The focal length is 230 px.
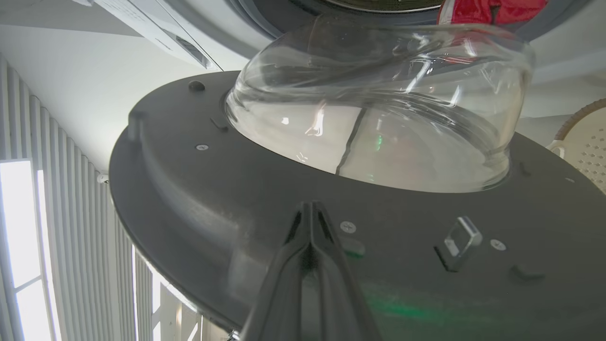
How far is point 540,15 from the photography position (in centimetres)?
22.1

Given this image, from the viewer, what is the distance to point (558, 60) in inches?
9.91

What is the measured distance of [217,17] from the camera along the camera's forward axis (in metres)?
0.281
